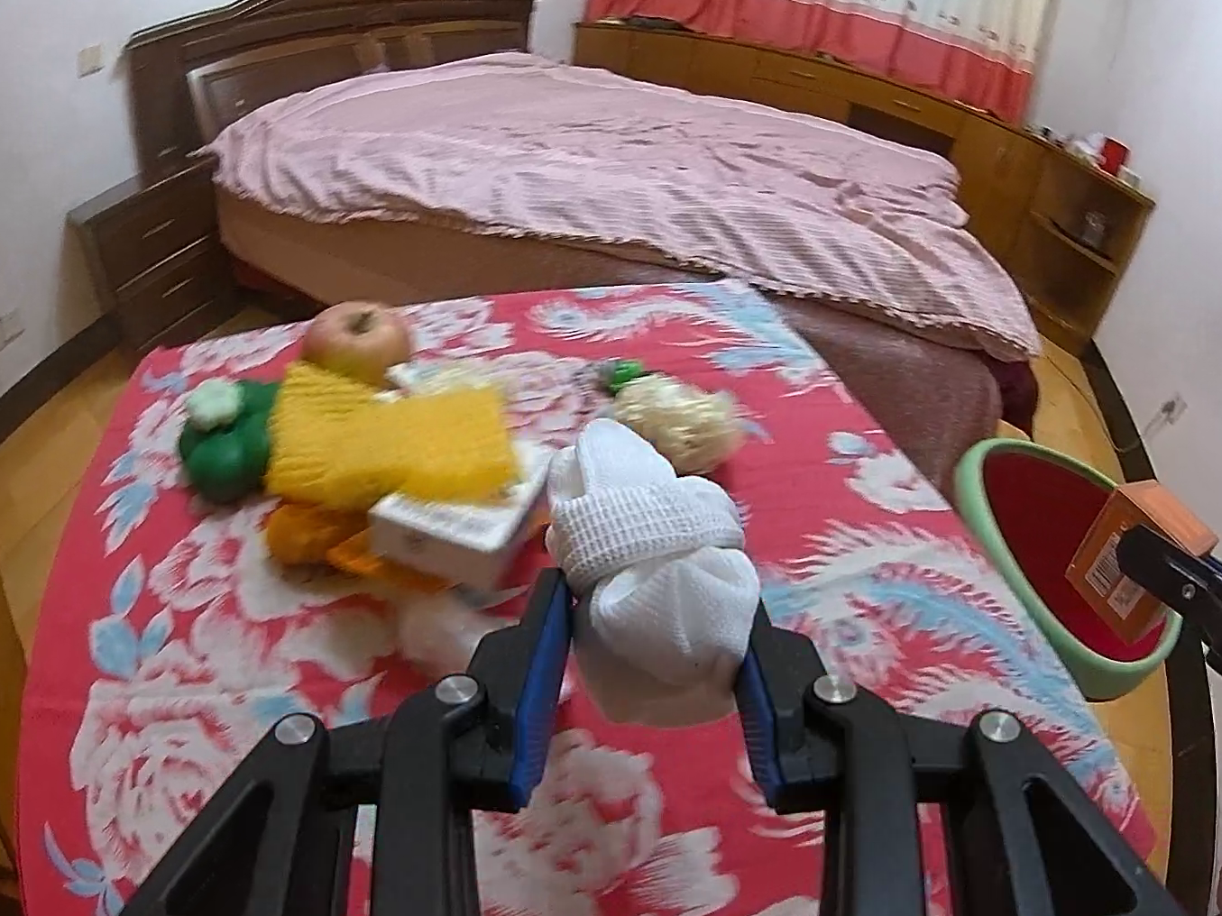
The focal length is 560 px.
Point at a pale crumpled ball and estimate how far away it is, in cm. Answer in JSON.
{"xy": [681, 420], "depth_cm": 28.3}
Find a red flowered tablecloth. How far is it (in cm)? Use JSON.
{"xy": [207, 704], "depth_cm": 16.5}
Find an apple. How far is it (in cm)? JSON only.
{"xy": [356, 334], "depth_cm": 27.7}
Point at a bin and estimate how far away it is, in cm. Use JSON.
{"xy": [1046, 533], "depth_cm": 43.5}
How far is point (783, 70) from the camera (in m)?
2.41
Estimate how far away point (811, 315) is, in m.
0.71
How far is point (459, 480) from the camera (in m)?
0.19
